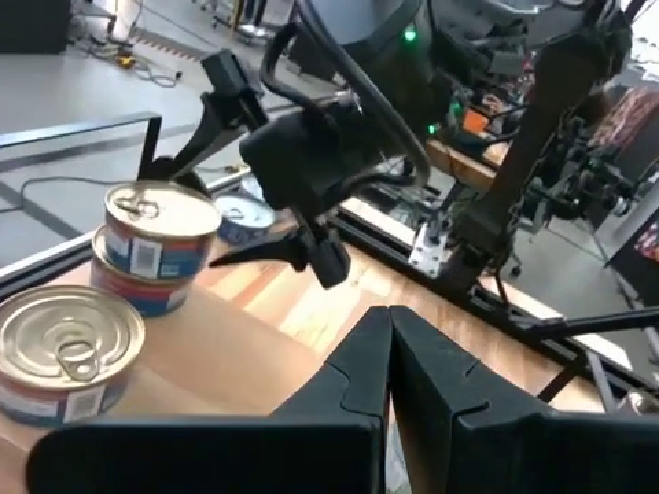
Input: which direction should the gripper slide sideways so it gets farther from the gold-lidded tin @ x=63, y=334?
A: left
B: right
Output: B
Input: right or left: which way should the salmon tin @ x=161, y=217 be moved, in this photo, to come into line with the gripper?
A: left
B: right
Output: B
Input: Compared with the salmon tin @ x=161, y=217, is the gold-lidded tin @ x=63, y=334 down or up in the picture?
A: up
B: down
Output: B
